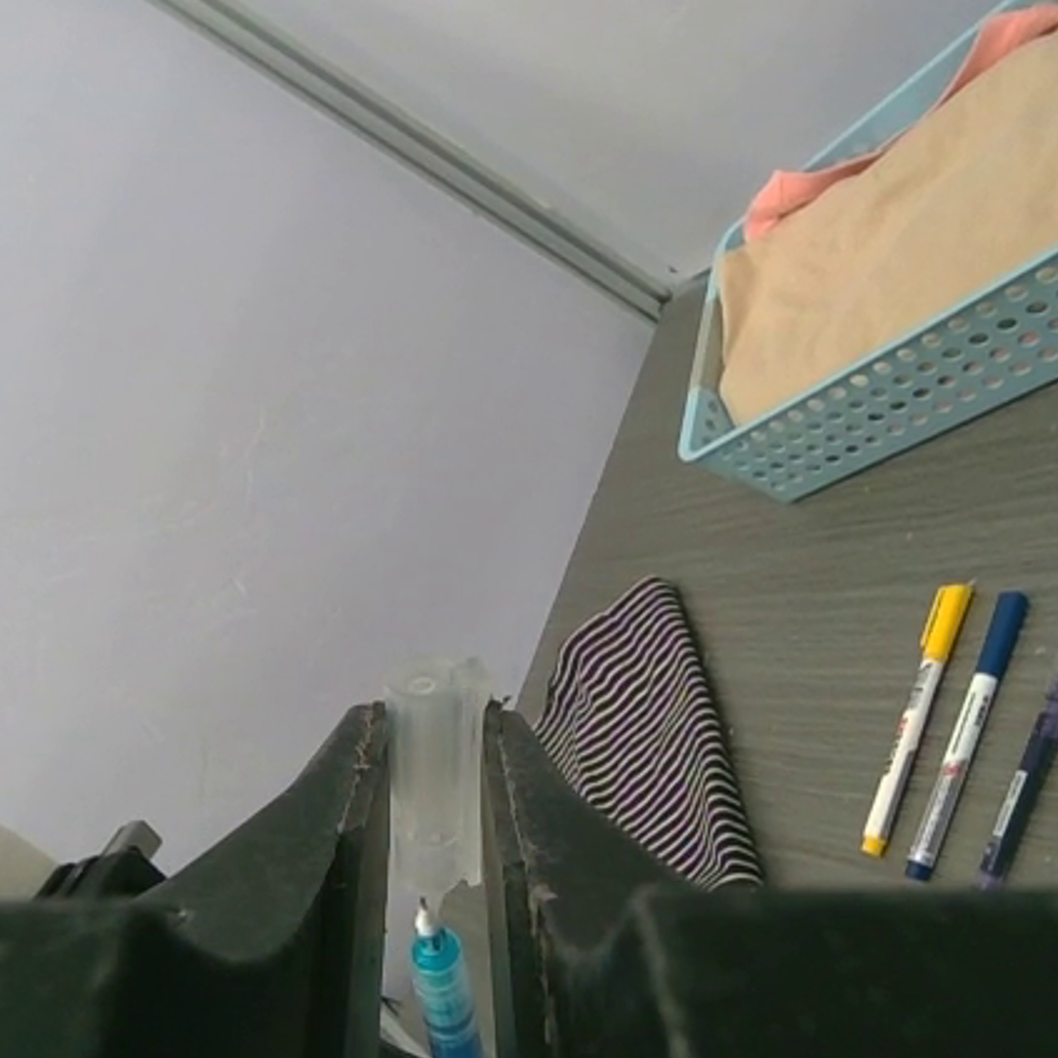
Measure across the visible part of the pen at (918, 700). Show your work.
True size ~ 14.0 cm
Opposite edges: (868, 853), (957, 585)
Size in pixels = sqrt((957 - 868)**2 + (853 - 585)**2) = 282 px
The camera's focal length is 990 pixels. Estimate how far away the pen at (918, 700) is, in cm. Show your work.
Depth = focal length * true size / size in pixels = 990 * 14.0 / 282 = 49.1 cm
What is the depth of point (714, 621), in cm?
66.9
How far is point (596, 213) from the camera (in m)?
0.918
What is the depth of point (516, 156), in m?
0.884
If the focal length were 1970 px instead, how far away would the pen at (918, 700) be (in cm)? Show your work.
Depth = focal length * true size / size in pixels = 1970 * 14.0 / 282 = 97.8 cm
